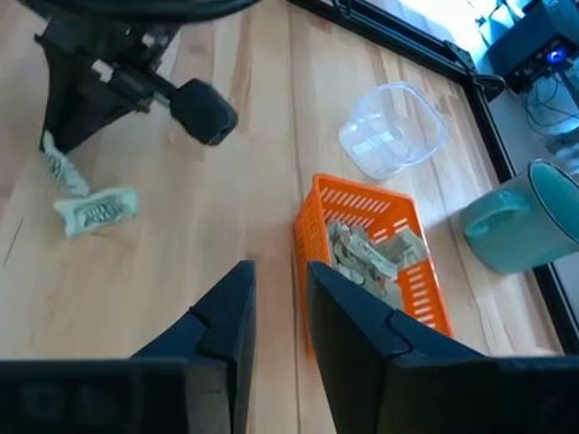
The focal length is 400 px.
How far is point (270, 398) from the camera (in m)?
0.28
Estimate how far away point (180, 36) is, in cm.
42.1
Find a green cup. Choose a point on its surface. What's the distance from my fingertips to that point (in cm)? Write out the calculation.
Where the fingertips would meet: at (290, 281), depth ≈ 10.9 cm
Green cup: at (532, 223), depth ≈ 40.0 cm
Ahead = object depth - fingertip depth = 40.0 - 10.9 = 29.1 cm
Right of the fingertips ≈ 27.8 cm
Down from the fingertips ≈ -0.9 cm
Distance = sqrt(ahead^2 + right^2 + down^2) = sqrt(29.1^2 + 27.8^2 + (-0.9)^2) = 40.3 cm
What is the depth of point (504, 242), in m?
0.43
